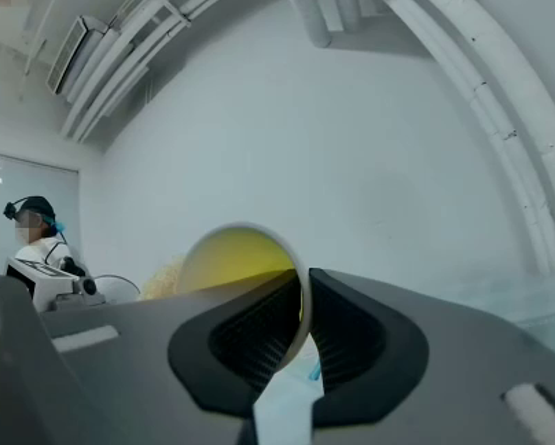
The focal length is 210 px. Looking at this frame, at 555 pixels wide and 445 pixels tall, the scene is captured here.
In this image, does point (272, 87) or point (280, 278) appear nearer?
point (280, 278)

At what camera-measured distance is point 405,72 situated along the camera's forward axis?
695 millimetres

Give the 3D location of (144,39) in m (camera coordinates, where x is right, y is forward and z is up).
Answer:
(-1.151, 1.122, 1.369)

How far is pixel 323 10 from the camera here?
2.761ft

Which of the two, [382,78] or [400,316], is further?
[382,78]

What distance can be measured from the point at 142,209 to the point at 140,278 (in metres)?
0.572

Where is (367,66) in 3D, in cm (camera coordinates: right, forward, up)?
(44.6, 77.8, 77.0)

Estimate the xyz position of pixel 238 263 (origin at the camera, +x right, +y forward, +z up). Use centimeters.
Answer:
(-2.4, 13.2, -2.5)

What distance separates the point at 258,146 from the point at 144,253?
50.79 inches

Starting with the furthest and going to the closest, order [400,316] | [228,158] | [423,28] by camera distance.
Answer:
1. [228,158]
2. [423,28]
3. [400,316]

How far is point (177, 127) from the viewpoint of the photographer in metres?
1.401

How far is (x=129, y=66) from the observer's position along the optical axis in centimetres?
126.2

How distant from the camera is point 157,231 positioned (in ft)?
4.937

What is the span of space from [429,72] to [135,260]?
2.438 m

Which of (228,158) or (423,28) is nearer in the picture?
(423,28)

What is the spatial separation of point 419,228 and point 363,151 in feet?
1.381

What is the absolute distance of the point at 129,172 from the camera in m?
1.732

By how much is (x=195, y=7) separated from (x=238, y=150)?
3.954 feet

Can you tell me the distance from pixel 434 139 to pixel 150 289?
3.341ft

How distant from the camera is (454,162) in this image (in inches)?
25.95

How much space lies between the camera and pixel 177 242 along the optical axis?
139.3 centimetres

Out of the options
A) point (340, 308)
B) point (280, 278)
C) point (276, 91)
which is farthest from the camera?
point (276, 91)

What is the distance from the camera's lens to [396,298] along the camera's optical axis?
7.4 cm
